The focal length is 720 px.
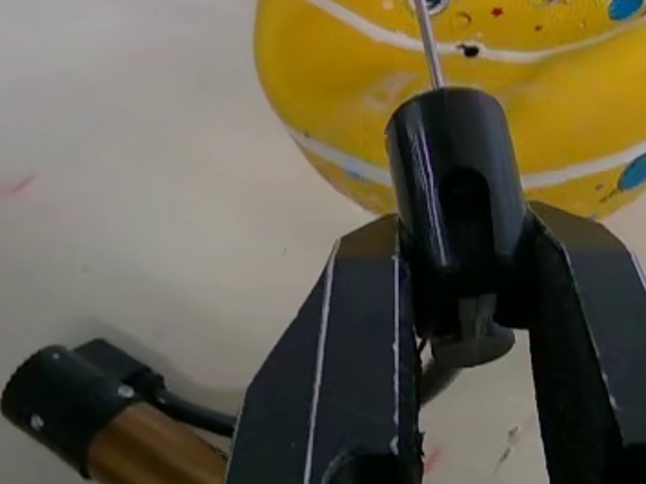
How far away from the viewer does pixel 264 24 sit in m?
0.249

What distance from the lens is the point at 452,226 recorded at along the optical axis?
3.41 inches

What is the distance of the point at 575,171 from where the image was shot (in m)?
0.209

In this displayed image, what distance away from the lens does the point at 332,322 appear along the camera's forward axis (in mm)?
74

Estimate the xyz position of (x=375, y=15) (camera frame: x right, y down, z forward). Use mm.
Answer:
(19, -81, 251)

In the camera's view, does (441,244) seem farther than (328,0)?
No

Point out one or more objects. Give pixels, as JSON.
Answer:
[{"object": "needle", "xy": [424, 35]}]

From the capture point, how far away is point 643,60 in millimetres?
195

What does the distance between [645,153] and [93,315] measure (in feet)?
0.692

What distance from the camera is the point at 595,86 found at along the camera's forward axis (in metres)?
0.200

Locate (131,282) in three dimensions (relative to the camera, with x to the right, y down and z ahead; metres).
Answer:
(-0.076, 0.016, 0.296)

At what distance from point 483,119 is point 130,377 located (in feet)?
0.664

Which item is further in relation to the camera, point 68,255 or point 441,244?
point 68,255

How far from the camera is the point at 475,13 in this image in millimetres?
246

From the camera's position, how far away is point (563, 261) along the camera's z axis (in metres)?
0.078

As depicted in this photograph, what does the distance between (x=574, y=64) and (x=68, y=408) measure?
0.195 metres
